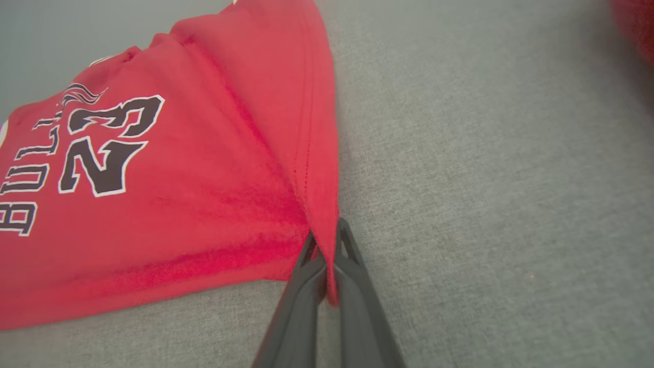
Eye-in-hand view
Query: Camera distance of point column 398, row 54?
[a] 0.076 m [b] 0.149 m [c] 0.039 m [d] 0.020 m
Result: [b] 0.149 m
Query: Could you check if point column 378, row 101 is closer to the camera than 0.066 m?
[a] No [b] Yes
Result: [a] No
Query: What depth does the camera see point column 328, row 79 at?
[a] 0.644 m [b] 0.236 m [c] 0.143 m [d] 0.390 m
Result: [c] 0.143 m
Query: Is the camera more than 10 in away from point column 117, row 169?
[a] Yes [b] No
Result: [b] No
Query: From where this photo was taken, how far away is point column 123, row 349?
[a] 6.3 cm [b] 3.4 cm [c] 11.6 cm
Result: [c] 11.6 cm
